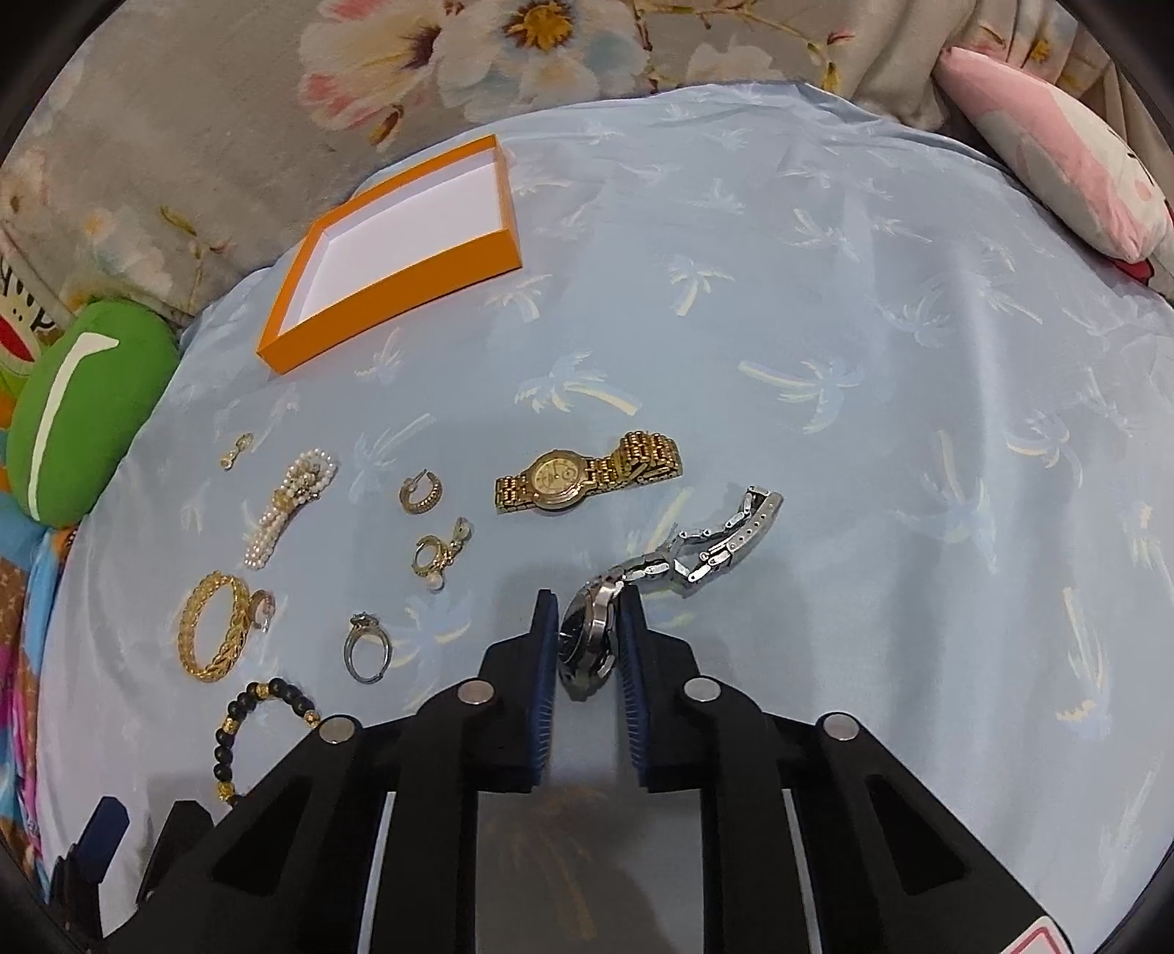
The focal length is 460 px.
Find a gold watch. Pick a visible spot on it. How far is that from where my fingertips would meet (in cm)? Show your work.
Where the fingertips would meet: at (593, 619), depth ≈ 12.9 cm
Gold watch: at (560, 478), depth ≈ 15.5 cm
Forward = object depth - fingertip depth = 15.5 - 12.9 = 2.6 cm
Right of the fingertips ≈ -1.1 cm
Down from the fingertips ≈ -4.2 cm
Total distance = sqrt(forward^2 + right^2 + down^2) = sqrt(2.6^2 + (-1.1)^2 + (-4.2)^2) = 5.1 cm
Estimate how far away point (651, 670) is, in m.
0.086
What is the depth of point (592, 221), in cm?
27.3
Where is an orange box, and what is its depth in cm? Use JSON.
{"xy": [434, 230], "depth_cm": 31.3}
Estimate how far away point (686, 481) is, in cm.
14.9
